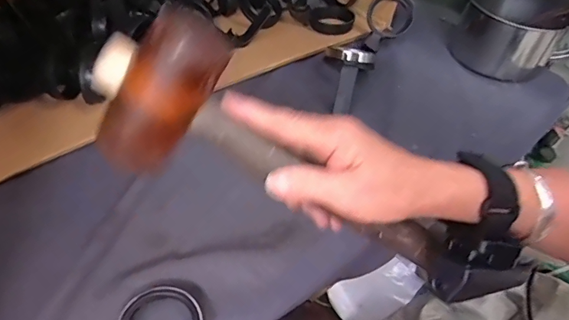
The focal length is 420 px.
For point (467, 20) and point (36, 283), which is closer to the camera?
point (36, 283)

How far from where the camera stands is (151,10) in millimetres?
600

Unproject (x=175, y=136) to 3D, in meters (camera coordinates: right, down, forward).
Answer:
(-0.072, -0.015, 0.272)

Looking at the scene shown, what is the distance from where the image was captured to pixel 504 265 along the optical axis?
303mm

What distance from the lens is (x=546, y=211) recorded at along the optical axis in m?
0.308

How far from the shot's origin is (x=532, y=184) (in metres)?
0.320

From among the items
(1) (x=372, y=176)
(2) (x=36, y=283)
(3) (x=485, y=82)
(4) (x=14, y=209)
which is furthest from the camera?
(3) (x=485, y=82)

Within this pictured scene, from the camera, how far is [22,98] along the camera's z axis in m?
0.512

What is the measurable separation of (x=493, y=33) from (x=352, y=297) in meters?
0.485

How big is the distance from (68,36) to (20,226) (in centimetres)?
28.4

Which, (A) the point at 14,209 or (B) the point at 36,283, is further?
(A) the point at 14,209

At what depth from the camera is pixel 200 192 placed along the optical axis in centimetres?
44.0

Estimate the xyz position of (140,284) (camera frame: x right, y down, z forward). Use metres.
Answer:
(-0.134, 0.114, 0.386)

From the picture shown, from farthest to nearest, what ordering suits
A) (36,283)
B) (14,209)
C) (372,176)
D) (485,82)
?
(485,82)
(14,209)
(36,283)
(372,176)

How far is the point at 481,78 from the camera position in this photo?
635mm

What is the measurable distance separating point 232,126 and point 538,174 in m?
0.227

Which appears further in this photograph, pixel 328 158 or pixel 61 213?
pixel 61 213

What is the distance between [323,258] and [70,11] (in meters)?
0.527

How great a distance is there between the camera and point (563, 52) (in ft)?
2.238

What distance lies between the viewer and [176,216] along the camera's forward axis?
16.99 inches

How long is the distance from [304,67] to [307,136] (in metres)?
0.360

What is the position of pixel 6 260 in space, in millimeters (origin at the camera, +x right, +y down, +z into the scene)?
(-271, 98, 393)

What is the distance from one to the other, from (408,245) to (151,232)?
0.805 ft
